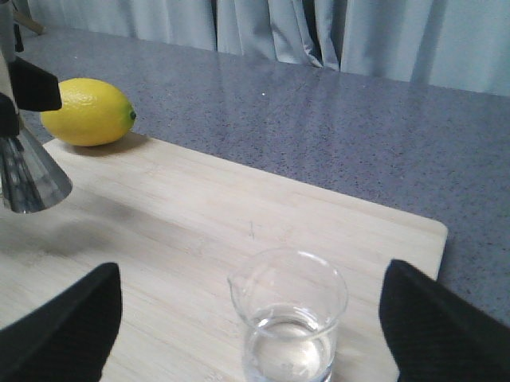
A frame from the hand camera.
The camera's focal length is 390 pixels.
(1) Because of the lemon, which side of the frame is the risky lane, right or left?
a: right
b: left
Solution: b
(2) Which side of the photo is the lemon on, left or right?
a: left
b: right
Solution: a
